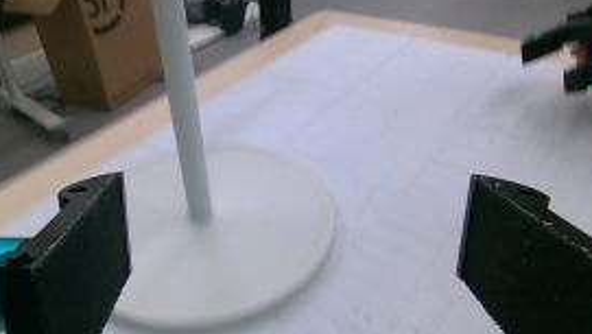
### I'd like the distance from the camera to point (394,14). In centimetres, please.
271.4 centimetres

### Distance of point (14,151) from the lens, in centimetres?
167.7 centimetres

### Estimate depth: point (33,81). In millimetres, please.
2190 millimetres

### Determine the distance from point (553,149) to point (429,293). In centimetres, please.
22.9 centimetres

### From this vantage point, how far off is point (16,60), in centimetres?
244.9 centimetres

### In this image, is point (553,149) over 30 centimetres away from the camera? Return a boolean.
true

